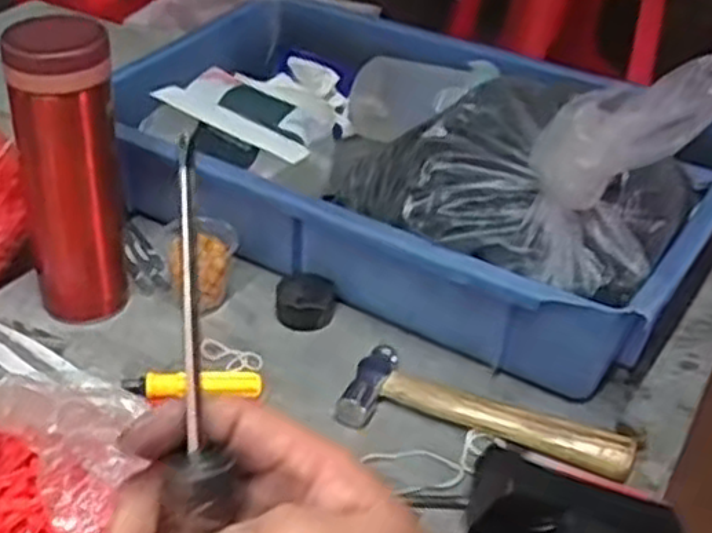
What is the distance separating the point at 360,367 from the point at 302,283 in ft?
0.274

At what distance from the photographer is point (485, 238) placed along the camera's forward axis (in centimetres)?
52.9

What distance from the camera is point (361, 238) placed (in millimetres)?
563

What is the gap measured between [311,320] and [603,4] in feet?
5.035

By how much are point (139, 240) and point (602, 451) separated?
0.352m

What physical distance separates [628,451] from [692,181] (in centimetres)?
26.6

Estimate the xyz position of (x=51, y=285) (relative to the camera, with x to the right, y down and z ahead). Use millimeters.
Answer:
(-200, 12, 571)

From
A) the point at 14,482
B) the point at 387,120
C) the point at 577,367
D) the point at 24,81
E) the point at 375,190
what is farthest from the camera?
the point at 387,120

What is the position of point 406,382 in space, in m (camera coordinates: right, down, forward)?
(0.028, 0.068, 0.537)

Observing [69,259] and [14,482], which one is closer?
[14,482]

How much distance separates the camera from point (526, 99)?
1.975ft

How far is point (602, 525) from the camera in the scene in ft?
1.090

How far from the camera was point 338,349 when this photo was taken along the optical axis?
0.574 m

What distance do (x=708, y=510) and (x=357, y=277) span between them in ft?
3.228

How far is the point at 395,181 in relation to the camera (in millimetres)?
574

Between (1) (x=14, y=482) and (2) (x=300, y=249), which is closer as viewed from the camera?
(1) (x=14, y=482)

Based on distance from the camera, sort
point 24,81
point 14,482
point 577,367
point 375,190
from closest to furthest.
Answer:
point 14,482 → point 24,81 → point 577,367 → point 375,190

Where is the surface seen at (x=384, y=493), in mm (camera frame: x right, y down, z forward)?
(9, 72, 285)

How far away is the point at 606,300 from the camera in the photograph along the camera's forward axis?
0.523 meters

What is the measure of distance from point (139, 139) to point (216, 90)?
0.086m

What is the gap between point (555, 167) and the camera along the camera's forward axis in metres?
0.506

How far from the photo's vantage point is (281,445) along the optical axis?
28.6 centimetres

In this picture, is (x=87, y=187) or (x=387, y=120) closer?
(x=87, y=187)
